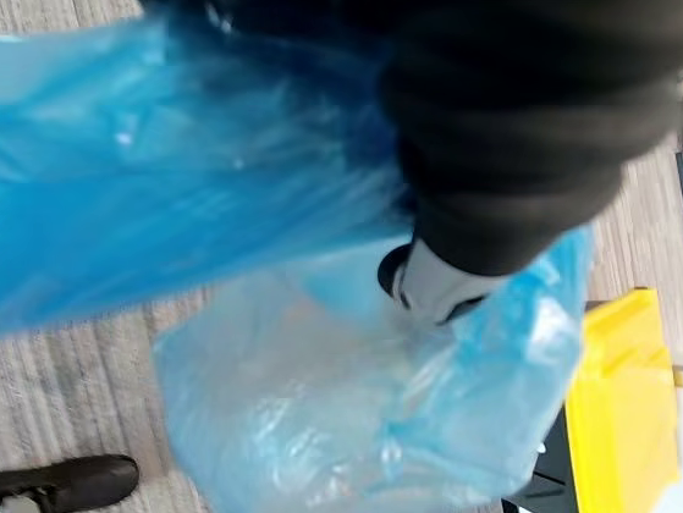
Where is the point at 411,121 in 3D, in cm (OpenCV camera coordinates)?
(1.2, -2.2, 6.1)

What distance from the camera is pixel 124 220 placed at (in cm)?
10.0

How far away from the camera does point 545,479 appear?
54.6 cm

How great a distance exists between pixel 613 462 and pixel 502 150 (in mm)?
597

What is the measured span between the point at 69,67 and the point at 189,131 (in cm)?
3.3

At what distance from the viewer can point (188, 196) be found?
0.10 m

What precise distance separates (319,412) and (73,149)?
0.513ft

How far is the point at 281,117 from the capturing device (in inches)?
3.74

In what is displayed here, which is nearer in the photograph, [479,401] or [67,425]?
[479,401]

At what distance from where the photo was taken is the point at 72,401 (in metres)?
0.48

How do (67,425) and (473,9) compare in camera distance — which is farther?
(67,425)

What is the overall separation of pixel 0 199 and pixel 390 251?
0.11 meters

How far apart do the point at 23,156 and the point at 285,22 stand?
3.13 inches

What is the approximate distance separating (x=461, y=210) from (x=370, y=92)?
4.3 centimetres

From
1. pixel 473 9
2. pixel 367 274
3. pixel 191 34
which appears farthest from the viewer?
pixel 367 274

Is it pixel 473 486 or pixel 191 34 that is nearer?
pixel 191 34

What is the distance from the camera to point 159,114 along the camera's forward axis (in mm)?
98

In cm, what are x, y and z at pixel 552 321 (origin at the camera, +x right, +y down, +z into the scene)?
(7.1, 2.2, 12.7)

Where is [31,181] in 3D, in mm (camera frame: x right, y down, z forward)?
(-84, -20, 99)

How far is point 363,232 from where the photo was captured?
0.12 m

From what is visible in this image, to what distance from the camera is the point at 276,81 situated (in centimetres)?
9.1

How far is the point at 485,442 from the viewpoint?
168 millimetres

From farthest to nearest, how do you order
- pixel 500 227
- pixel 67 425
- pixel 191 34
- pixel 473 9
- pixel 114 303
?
pixel 67 425
pixel 114 303
pixel 191 34
pixel 500 227
pixel 473 9
